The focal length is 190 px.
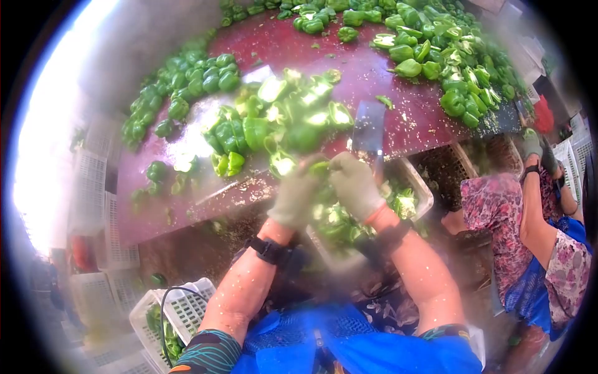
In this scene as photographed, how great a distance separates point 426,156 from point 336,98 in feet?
1.53

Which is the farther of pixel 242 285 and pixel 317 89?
pixel 317 89

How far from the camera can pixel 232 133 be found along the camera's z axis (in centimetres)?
48.4

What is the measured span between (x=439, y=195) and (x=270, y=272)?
0.78m

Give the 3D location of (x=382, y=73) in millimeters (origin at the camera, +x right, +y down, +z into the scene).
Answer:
(256, -419, 500)

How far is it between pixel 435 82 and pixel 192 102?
93.3 cm

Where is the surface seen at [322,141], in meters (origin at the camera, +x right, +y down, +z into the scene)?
(0.048, -0.158, 0.508)

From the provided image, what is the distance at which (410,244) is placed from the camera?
257mm

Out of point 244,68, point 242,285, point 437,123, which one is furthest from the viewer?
point 244,68

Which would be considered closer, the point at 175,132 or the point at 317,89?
the point at 317,89

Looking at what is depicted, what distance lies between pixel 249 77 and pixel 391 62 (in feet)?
1.69

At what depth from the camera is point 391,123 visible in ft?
1.58

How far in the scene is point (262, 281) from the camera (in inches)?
11.48

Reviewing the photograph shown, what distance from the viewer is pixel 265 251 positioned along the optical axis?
11.33 inches

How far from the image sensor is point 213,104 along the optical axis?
1.948 feet

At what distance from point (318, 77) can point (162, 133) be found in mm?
614

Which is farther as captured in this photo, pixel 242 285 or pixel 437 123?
pixel 437 123

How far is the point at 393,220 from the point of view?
0.28 meters

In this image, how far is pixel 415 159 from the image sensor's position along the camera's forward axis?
2.409 ft

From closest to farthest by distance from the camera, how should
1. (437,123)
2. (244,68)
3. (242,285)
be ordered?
(242,285)
(437,123)
(244,68)

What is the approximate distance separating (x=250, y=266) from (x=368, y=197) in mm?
212

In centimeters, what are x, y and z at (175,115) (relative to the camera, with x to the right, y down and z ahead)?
(-50.3, -32.6, 56.2)

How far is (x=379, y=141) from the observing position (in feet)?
1.57
